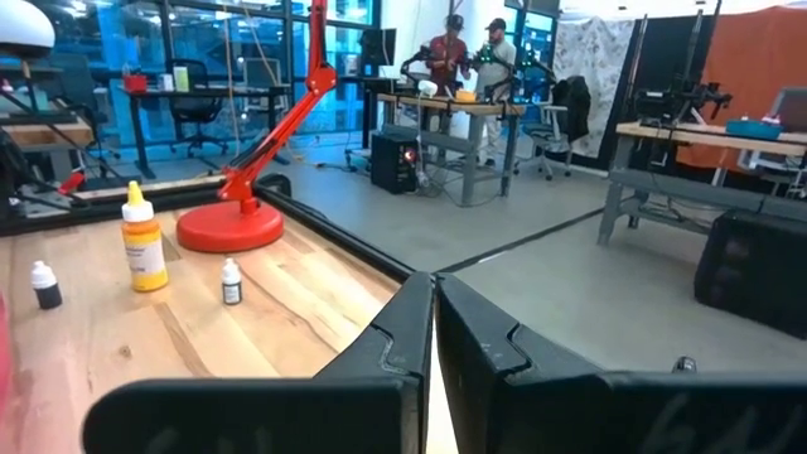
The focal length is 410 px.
After a quarter turn to the right, which edge would the yellow bottle at (x=141, y=226) be closer to, the bottom or top?
a) bottom b) top
b
On which side should I place a label so it stays clear of the yellow bottle at (x=141, y=226), left or right?
a) right b) left
a
